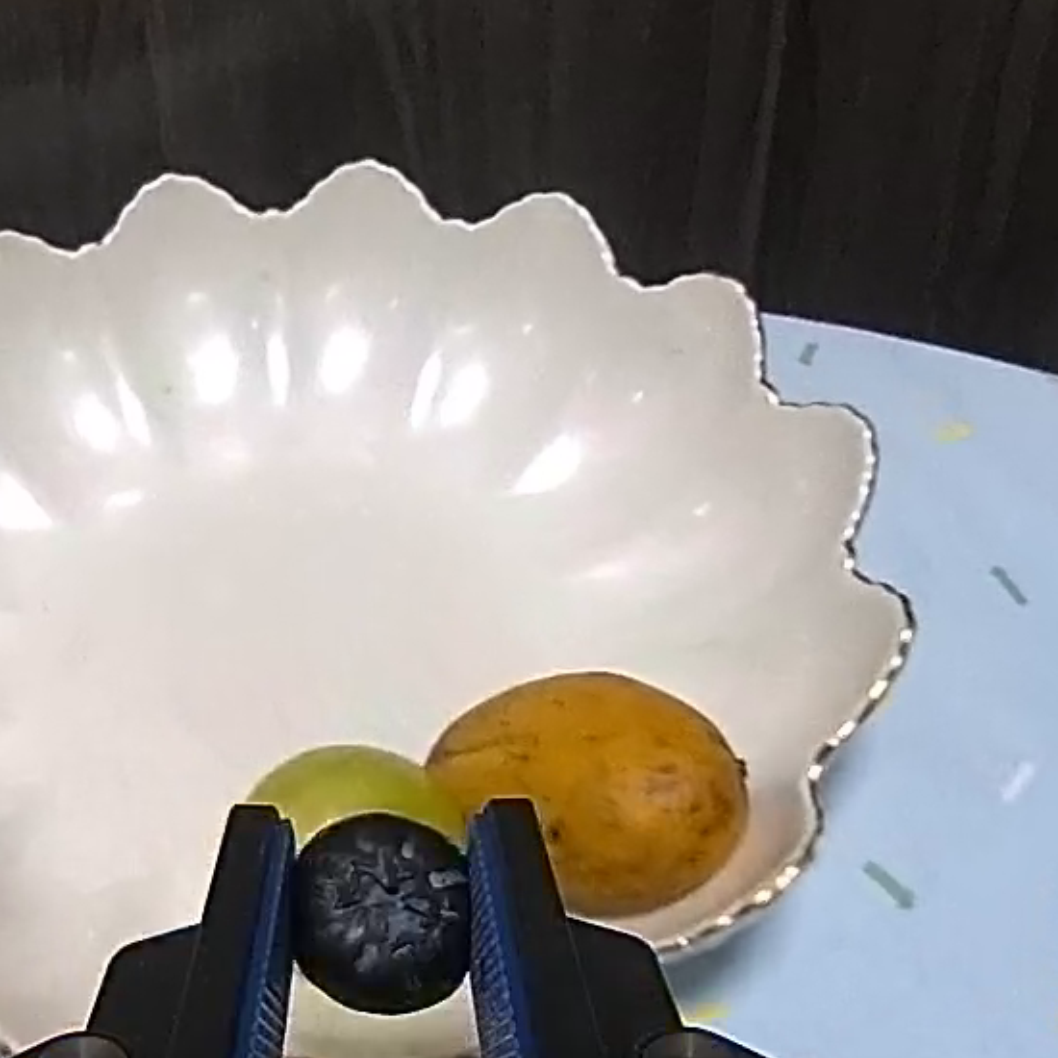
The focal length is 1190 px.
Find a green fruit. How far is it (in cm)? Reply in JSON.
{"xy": [320, 785], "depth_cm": 22.1}
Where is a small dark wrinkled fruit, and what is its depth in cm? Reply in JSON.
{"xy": [383, 916], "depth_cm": 10.8}
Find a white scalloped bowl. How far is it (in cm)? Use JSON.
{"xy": [214, 491], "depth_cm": 34.8}
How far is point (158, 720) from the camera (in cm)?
29.0
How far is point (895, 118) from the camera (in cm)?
50.7
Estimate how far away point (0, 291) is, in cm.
33.5
